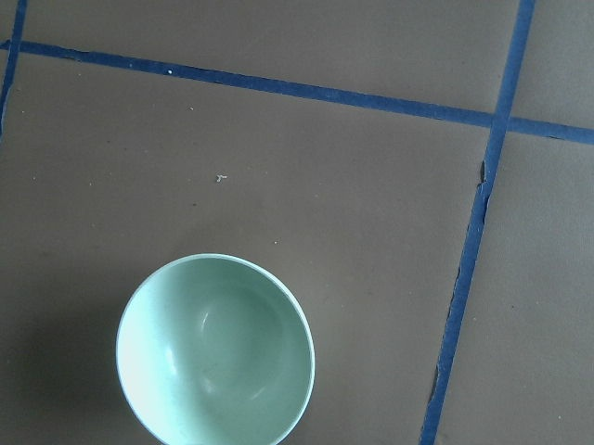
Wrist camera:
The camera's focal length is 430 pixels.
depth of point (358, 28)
About 31.2 cm.

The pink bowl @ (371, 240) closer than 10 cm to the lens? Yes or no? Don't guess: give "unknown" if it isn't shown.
unknown

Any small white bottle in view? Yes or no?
No.

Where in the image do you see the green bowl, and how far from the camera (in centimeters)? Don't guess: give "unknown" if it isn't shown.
(215, 350), 31.9 cm

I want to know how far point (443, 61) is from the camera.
About 30.2 cm.

